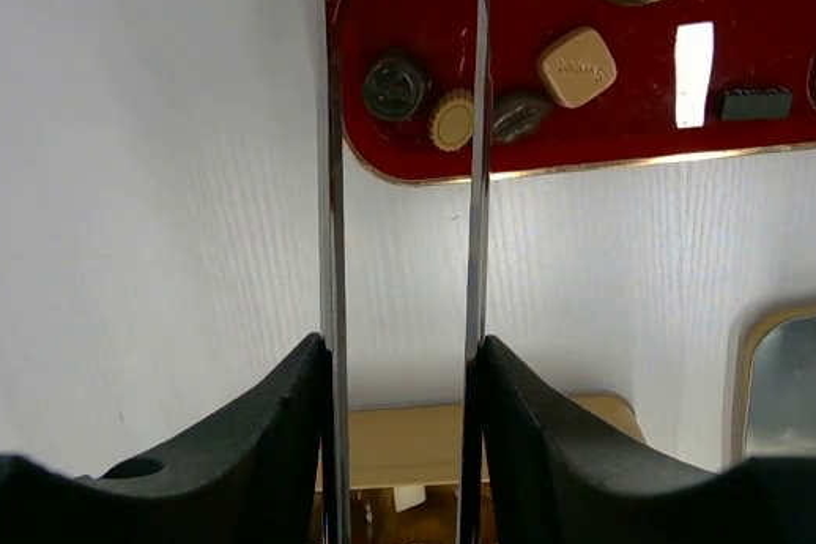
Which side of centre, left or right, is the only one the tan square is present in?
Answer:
right
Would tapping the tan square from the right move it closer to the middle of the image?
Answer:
yes
